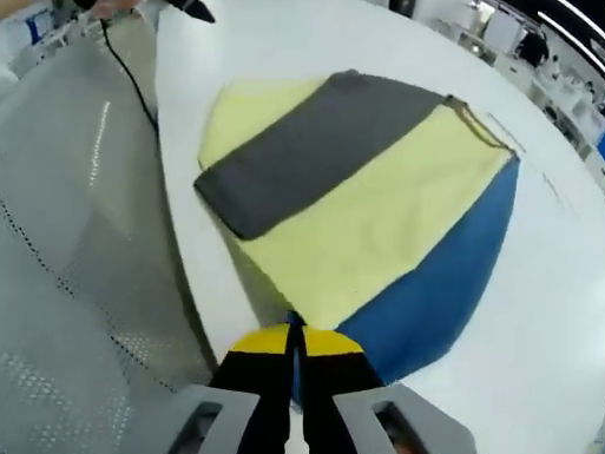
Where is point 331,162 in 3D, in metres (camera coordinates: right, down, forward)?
(0.028, -0.061, 0.230)

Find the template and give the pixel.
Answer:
(537, 164)

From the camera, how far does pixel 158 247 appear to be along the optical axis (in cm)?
19.1

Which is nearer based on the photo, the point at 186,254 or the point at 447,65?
the point at 186,254

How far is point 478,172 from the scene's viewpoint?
237 mm

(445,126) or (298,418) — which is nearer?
(298,418)

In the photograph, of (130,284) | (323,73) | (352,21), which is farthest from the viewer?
(352,21)

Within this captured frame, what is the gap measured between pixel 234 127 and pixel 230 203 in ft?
0.321

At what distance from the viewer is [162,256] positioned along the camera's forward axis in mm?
188

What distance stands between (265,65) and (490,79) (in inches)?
29.16

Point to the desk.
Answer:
[584, 323]

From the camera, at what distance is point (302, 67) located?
0.342 meters

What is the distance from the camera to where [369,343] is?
5.89 inches

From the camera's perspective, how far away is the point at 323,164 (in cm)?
22.7

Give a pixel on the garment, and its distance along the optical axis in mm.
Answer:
(360, 188), 216 mm

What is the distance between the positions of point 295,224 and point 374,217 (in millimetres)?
64

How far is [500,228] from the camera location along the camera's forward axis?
8.07 inches

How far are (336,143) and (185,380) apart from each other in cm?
25.1

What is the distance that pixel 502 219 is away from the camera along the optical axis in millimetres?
211

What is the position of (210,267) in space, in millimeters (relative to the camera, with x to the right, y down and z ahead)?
(-66, 29, 170)
